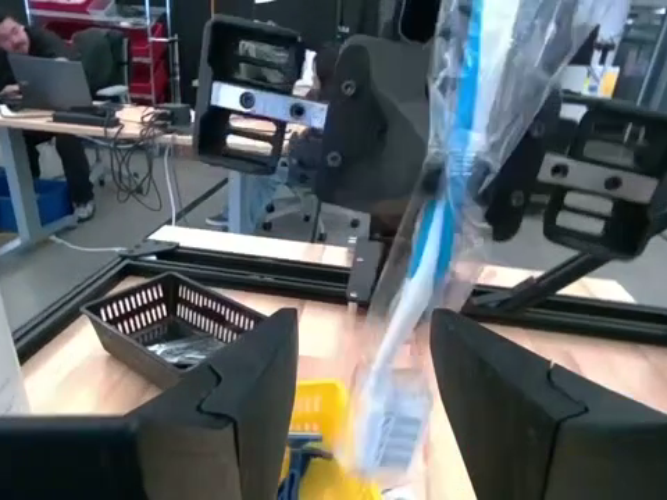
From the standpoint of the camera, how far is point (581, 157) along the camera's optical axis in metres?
0.176

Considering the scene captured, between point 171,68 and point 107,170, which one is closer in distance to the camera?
point 107,170

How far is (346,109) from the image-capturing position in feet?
0.519

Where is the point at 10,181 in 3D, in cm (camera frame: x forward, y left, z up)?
(237.3, 174.2, 37.1)

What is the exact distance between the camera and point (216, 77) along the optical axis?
0.566 ft

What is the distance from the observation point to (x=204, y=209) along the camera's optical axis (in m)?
3.090

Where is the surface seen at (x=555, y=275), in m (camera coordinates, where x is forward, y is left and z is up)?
(0.541, -0.265, -0.031)

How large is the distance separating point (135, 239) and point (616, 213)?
9.315 ft

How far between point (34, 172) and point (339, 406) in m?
2.815

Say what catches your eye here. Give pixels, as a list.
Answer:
- toothbrush (413, 292)

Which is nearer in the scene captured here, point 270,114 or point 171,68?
point 270,114

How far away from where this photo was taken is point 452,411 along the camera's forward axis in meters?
0.093

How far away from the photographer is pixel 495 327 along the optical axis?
568 mm

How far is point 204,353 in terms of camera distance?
0.458 meters

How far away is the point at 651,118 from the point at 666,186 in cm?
2.6

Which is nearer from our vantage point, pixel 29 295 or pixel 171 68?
pixel 29 295

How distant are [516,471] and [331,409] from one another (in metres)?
0.304

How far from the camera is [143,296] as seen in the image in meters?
0.489
